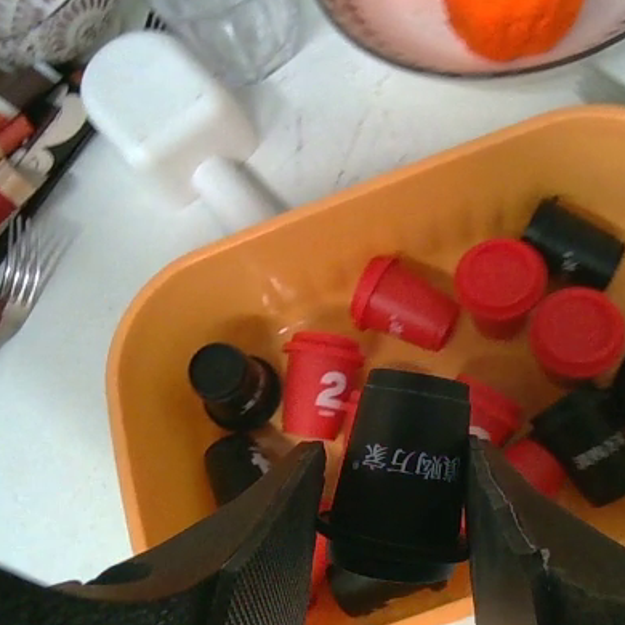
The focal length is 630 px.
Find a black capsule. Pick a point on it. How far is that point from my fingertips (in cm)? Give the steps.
Where the fingertips would meet: at (369, 460), depth ≈ 14.9 cm
Black capsule: at (406, 484), depth ≈ 13.2 cm
Forward = object depth - fingertip depth = 13.2 - 14.9 = -1.7 cm
Right of the fingertips ≈ 0.8 cm
Down from the fingertips ≈ 0.3 cm
Total distance = √(forward² + right² + down²) = √((-1.7)² + 0.8² + 0.3²) = 1.9 cm
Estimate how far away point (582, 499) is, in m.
0.251
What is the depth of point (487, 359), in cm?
28.2
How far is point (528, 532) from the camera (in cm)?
9.0
